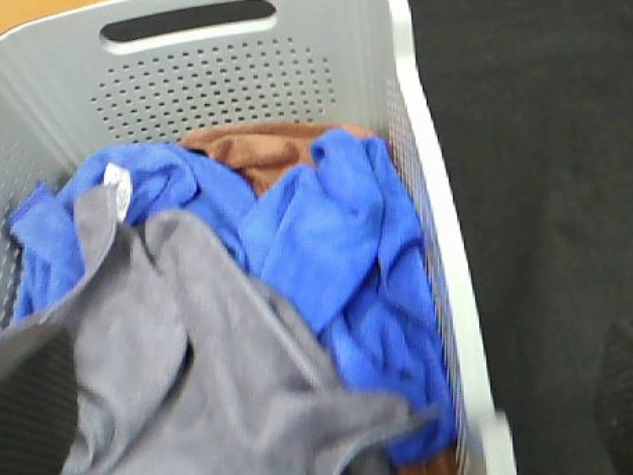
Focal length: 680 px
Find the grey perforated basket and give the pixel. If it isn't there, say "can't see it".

(410, 85)

